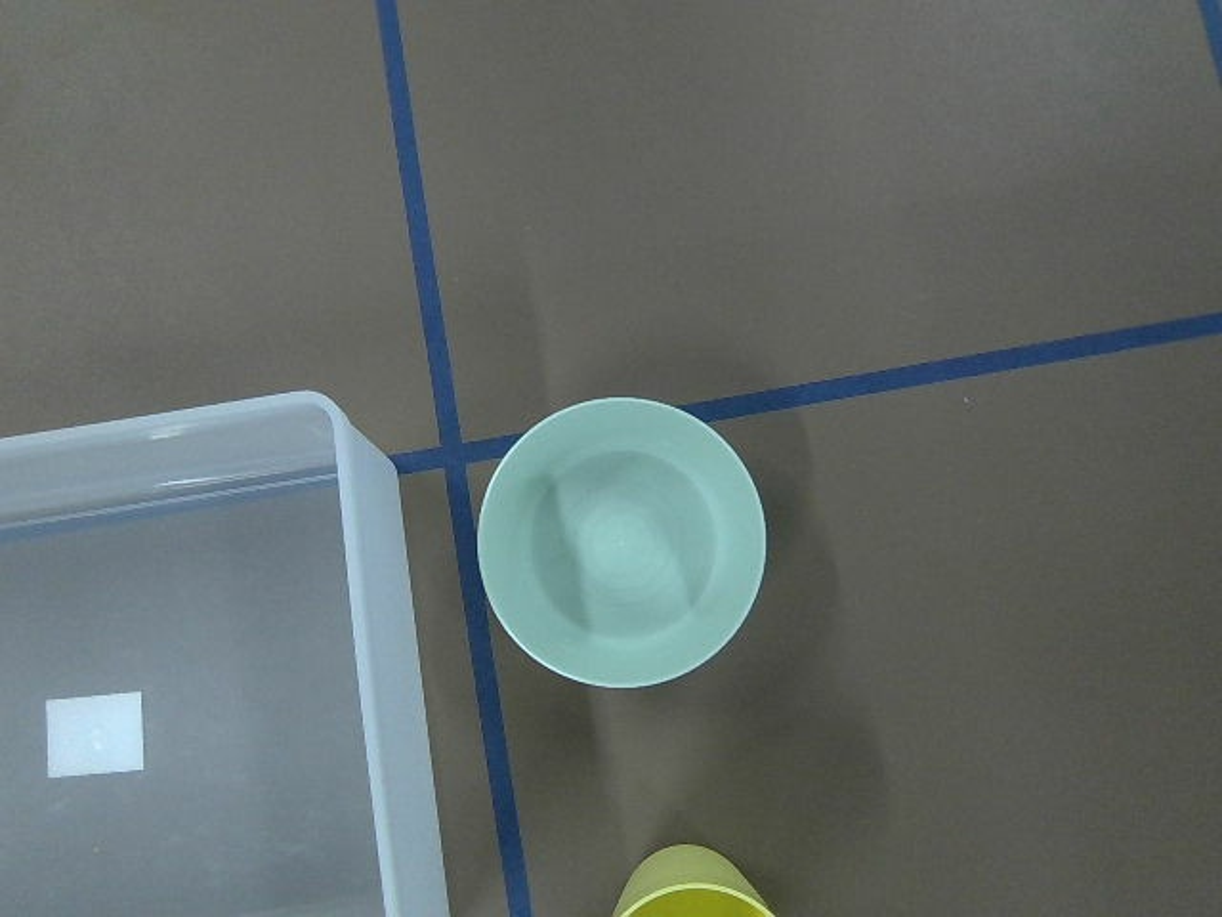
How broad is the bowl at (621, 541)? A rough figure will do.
About 0.12m.

